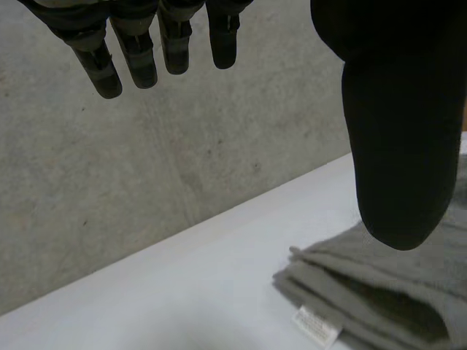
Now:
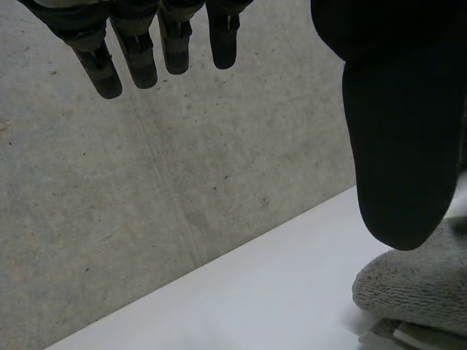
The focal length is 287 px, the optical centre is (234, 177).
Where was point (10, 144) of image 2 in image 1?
[7, 95]
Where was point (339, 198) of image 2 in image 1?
[327, 167]
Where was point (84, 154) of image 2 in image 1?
[82, 110]
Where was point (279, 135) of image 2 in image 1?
[271, 104]
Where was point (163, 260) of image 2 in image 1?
[159, 218]
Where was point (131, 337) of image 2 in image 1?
[132, 281]
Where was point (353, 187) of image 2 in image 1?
[340, 158]
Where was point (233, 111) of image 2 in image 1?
[228, 77]
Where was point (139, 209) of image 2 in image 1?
[136, 168]
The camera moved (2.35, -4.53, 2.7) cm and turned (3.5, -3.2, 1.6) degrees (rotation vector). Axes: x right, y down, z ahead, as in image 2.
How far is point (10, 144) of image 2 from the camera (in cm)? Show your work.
In image 1: (7, 95)
Lens distortion: small
Without the rotation = (7, 95) rotated by (-3.5, 3.2, -1.6) degrees = (33, 122)
Shift in x = 33 − 10 = 23 px
Pixels from centre = 33 − 234 = -201 px
Depth = (focal length × move right − pixels from centre × move ahead) / shift = (287 × 2.35 − (-201) × 2.7) / 23 = (674.45 − (-542.7)) / 23 = 1217.15 / 23 = 52.9 cm
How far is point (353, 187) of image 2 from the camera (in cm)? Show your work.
In image 1: (340, 158)
Lens distortion: small
Without the rotation = (340, 158) rotated by (-3.5, 3.2, -1.6) degrees = (358, 172)
Shift in y = 172 − 187 = -15 px
Pixels from centre = 172 − 177 = -5 px
Depth = (focal length × move down − pixels from centre × move ahead) / shift = (287 × (-4.53) − (-5) × 2.7) / (-15) = (-1300.11 − (-13.5)) / (-15) = -1286.61 / (-15) = 85.8 cm
